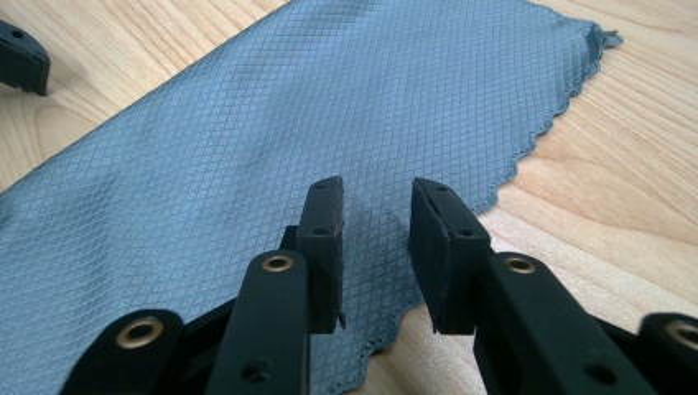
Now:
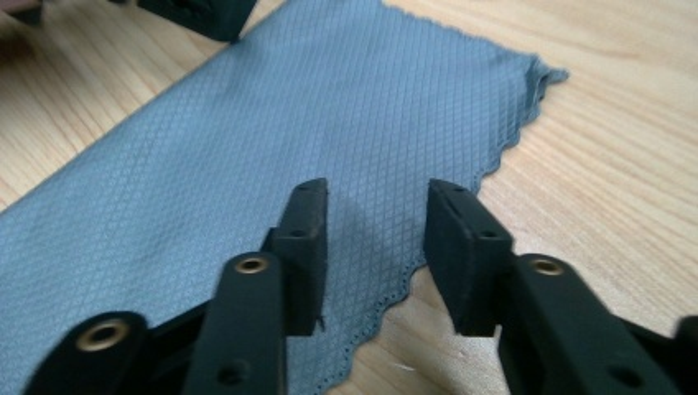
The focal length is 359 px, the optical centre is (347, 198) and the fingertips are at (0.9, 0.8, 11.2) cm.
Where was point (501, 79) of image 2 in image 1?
[564, 39]
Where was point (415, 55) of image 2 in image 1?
[484, 15]
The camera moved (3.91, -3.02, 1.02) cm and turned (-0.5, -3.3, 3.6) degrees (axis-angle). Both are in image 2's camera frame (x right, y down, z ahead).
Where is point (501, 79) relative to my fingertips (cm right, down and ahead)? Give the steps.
Same point in image 1: (564, 39)
Lens distortion: small
Corrected for the turn = (564, 39) rotated by (0.5, 3.3, -3.6) degrees = (583, 15)
Disparity in x = 583 - 501 = 82 px
Pixels from centre = 583 - 347 = 236 px
Depth = (focal length * move right - pixels from centre * move ahead) / disparity = (359 * 3.91 - 236 * 1.02) / 82 = (1403.69 - 240.72) / 82 = 1162.97 / 82 = 14.2 cm
Right of the camera = (x - centre x) * depth / focal length = (501 - 347) * 14.2 / 359 = 6.1 cm
Down from the camera = (y - centre y) * depth / focal length = (79 - 198) * 14.2 / 359 = -4.7 cm
Offset = (right, down, depth) - fingertips = (6.1, -4.7, 14.2) - (0.9, 0.8, 11.2) = (5.2, -5.5, 3.0) cm
Between the fingers? no
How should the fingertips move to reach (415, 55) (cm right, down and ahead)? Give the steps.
Same point in image 1: (484, 15)
Lens distortion: small
Corrected for the turn = (484, 15) rotated by (0.5, 3.3, -3.6) degrees = (497, -2)
Disparity in x = 497 - 415 = 82 px
Pixels from centre = 497 - 347 = 150 px
Depth = (focal length * move right - pixels from centre * move ahead) / disparity = (359 * 3.91 - 150 * 1.02) / 82 = (1403.69 - 153) / 82 = 1250.69 / 82 = 15.3 cm
Right of the camera = (x - centre x) * depth / focal length = (415 - 347) * 15.3 / 359 = 2.9 cm
Down from the camera = (y - centre y) * depth / focal length = (55 - 198) * 15.3 / 359 = -6.1 cm
Offset = (right, down, depth) - fingertips = (2.9, -6.1, 15.3) - (0.9, 0.8, 11.2) = (2.0, -6.9, 4.1) cm
Between the fingers? no
